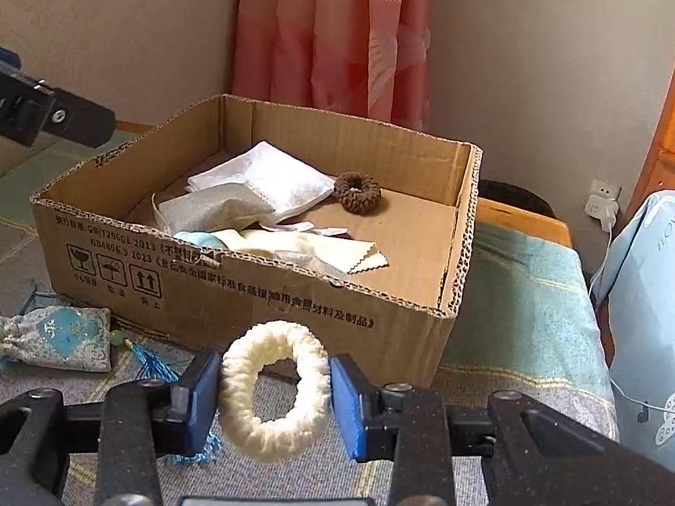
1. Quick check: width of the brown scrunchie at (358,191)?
roughly 41 millimeters
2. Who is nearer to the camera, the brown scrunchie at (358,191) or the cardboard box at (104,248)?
That would be the cardboard box.
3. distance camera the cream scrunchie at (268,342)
145 millimeters or so.
